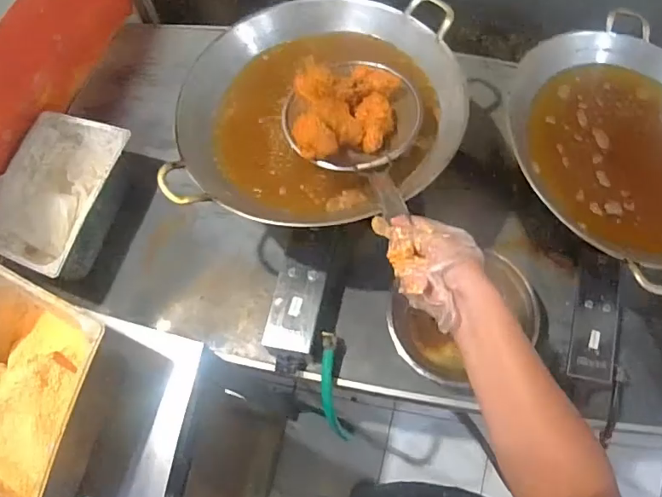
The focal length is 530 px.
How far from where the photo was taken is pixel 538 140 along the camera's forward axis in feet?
2.650

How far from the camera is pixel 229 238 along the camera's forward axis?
1.025 metres

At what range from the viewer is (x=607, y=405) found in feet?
2.623

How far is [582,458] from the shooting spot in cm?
39.8

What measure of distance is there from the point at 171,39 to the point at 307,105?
26.01 inches

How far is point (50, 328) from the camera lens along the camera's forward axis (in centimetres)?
76.0

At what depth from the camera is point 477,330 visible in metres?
0.475

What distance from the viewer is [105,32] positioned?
4.053 ft

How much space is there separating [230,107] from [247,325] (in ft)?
1.297

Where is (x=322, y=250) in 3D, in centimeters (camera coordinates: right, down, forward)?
(-1.5, 0.3, 94.9)

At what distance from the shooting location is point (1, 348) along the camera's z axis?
713 millimetres

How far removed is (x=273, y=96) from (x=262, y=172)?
162mm

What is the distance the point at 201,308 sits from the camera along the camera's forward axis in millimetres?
986

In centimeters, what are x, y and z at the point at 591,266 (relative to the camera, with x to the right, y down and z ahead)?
(47.9, 3.2, 88.6)

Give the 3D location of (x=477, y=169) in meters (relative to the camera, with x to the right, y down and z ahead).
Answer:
(0.299, -0.163, 1.046)

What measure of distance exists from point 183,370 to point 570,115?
2.462ft
